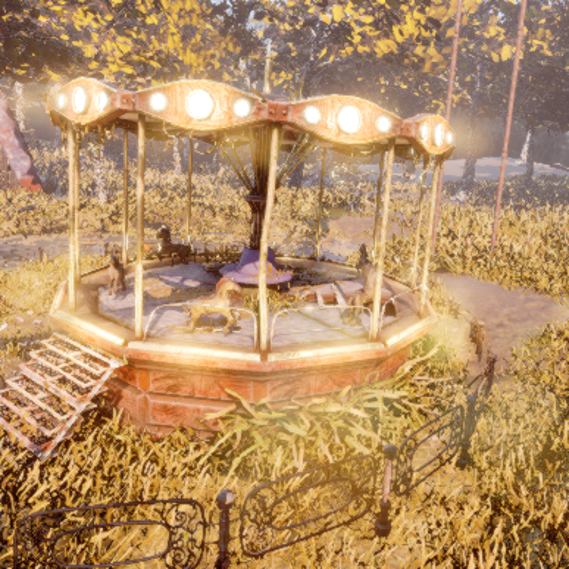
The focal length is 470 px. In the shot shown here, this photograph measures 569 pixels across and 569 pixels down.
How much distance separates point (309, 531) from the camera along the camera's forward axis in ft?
19.6

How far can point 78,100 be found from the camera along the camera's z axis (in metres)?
6.95

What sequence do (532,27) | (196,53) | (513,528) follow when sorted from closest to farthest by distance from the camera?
(513,528) < (196,53) < (532,27)

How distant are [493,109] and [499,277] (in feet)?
155

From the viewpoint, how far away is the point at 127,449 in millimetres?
7776

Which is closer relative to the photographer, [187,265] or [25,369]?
[25,369]

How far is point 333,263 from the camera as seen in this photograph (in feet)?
45.6

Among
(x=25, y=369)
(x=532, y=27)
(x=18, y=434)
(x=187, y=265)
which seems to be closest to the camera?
(x=18, y=434)

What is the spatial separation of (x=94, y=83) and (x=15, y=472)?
527cm

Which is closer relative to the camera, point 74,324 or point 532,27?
point 74,324

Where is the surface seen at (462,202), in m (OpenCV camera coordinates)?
(21.26, -9.94, 53.29)

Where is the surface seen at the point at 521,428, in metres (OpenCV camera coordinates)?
(3.87, 2.31, 7.53)

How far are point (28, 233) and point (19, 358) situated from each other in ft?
56.4

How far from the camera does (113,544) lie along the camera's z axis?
6165mm

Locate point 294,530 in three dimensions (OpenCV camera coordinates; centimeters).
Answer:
(16, 288, 596)

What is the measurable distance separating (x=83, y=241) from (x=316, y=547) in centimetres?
2193

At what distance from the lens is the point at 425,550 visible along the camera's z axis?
5.61 metres

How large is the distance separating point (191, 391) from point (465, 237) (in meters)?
14.1

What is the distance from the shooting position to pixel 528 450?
758cm

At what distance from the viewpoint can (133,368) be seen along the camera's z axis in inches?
313

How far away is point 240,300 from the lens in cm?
1028

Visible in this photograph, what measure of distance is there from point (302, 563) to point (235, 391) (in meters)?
2.54

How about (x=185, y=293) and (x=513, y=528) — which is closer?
(x=513, y=528)
